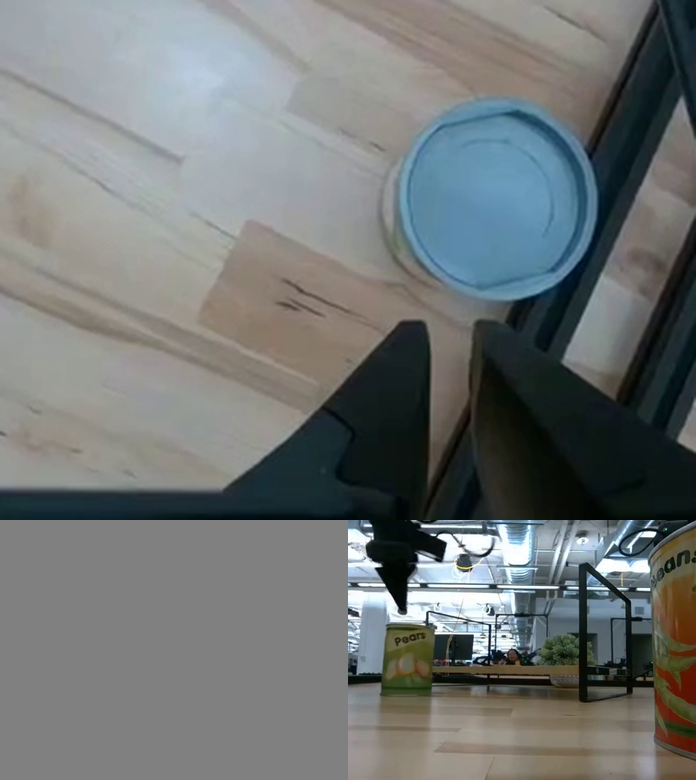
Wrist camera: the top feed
Compute the distance from the fingertips to the pale-blue-topped can at (x=494, y=203). (in centimetres) -> Distance is 12.2 centimeters.
